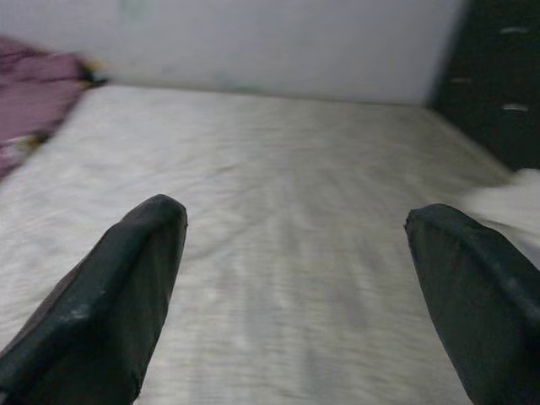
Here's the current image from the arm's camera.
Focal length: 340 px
Estimate the camera's range to pixel (350, 365). Tell me briefly.
Maybe 46.4 cm.
is the camera less than 200 cm away from pixel (85, 124)
(Y/N)
Y
Could you estimate how far pixel (256, 291) is from the camera? Answer in a sentence.
Pixel (256, 291) sits about 54.9 cm away.
Give the depth of pixel (238, 252) relative to the camera. Tell me briefly.
Maybe 61.7 cm.
